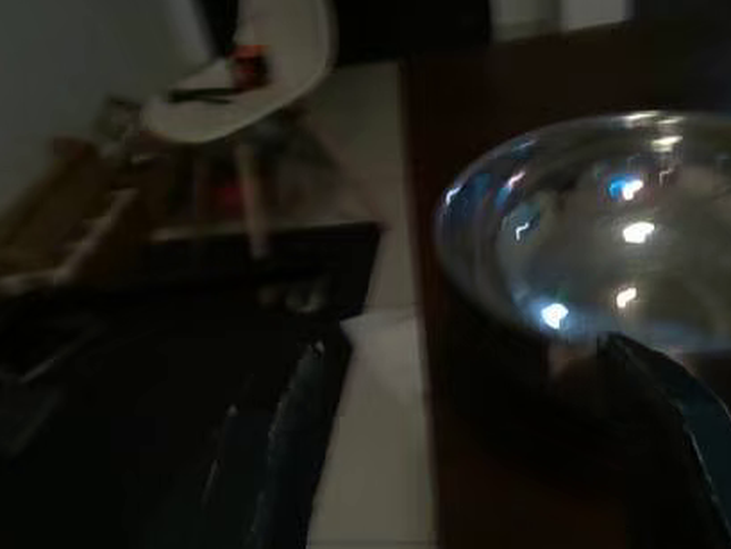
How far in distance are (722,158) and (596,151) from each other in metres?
0.053

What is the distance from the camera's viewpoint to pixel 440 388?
0.312 metres

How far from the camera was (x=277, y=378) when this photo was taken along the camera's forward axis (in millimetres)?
94

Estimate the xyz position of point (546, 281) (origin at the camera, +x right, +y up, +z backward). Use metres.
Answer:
(0.071, -0.003, -0.285)

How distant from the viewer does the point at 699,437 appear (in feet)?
0.253

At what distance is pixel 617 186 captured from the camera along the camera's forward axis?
0.308m

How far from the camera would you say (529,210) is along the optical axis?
1.031 feet

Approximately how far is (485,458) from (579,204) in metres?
0.118

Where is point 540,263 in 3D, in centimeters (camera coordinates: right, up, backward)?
(7.2, 0.4, -29.6)

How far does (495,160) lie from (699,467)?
25.5cm

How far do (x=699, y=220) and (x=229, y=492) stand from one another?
0.840 feet

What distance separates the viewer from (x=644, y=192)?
30.3 centimetres

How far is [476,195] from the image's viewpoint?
30.8 cm

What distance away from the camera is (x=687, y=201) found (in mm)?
297

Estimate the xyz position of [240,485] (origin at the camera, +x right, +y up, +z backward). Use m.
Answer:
(-0.013, -0.021, -0.075)

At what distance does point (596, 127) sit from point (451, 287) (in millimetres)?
122

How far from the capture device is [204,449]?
82 mm
